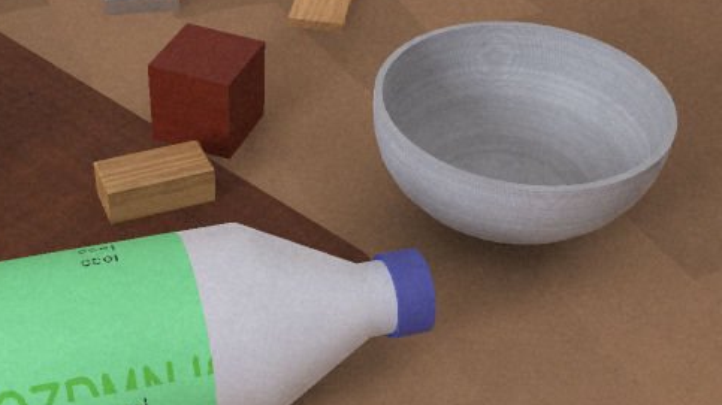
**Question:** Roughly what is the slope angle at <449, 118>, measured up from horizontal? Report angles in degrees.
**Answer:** Around 44 deg

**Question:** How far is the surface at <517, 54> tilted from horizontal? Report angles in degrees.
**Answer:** Around 80 deg

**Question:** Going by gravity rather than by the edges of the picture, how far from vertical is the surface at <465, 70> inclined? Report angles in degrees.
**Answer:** Around 19 deg

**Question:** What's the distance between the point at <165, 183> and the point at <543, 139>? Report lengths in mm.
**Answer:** Around 170 mm

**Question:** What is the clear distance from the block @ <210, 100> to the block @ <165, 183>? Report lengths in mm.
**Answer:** Around 14 mm

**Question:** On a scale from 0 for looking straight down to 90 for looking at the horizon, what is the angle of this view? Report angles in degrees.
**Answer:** Around 51 deg

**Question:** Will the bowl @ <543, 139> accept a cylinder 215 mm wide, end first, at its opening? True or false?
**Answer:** False

